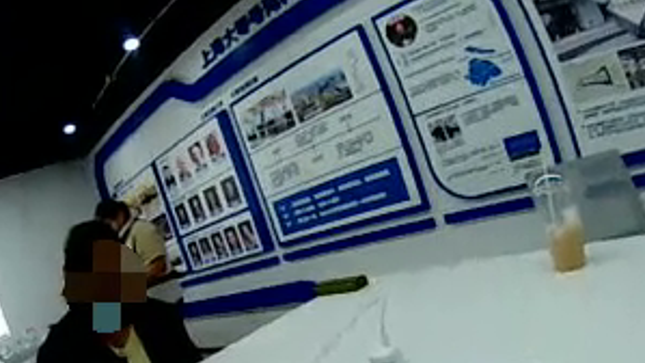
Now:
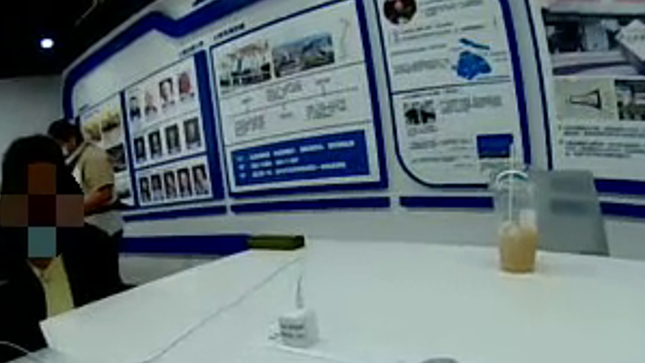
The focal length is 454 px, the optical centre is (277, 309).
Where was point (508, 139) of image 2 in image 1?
[533, 136]
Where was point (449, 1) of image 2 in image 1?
[445, 12]
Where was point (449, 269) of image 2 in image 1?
[509, 279]
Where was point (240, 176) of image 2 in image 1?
[286, 224]
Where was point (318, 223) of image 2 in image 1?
[372, 257]
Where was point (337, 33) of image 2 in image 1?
[348, 67]
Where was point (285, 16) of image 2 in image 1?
[295, 61]
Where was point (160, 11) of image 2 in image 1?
[173, 79]
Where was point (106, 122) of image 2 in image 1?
[144, 194]
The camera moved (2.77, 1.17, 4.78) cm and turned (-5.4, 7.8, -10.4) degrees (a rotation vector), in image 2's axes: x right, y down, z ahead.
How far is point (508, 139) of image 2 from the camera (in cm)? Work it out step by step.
In image 1: (533, 136)
Lens distortion: too large to triangulate
Depth ≈ 177.0 cm
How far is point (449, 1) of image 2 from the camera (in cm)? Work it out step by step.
In image 1: (445, 12)
Lens distortion: too large to triangulate
Depth ≈ 166.7 cm
